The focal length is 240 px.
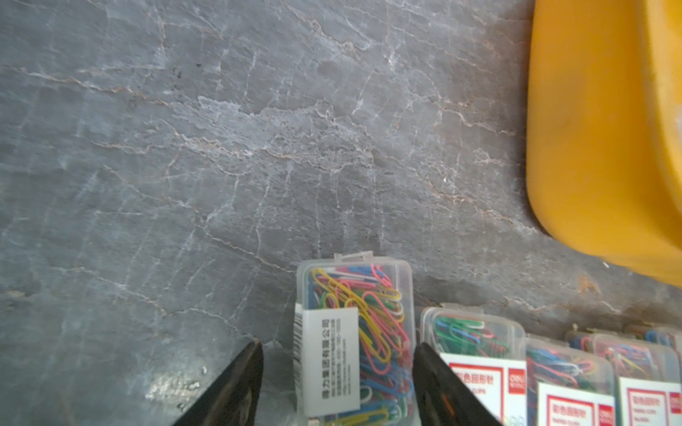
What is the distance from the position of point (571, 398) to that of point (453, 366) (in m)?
0.07

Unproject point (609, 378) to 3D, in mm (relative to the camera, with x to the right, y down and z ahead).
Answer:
(143, 80, 125)

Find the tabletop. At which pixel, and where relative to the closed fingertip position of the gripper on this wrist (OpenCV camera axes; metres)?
[184,147], offset (-0.076, -0.082, 0.021)

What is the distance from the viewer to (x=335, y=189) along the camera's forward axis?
131 mm

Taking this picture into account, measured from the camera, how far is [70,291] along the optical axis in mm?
98

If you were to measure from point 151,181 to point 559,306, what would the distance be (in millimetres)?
245

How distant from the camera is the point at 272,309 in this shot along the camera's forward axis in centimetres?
11.4

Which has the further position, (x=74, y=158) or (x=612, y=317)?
(x=612, y=317)

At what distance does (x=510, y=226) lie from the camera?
155mm

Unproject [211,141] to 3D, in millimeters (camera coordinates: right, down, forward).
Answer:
(-64, -35, 120)

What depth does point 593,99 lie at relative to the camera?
0.12 meters

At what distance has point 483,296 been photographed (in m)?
0.14

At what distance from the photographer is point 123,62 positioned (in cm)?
11.6

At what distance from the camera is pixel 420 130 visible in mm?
150

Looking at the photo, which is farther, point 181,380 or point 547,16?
point 547,16

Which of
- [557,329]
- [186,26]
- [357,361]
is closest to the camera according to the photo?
[357,361]

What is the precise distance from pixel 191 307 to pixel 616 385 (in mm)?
218

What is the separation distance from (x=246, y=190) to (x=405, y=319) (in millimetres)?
95
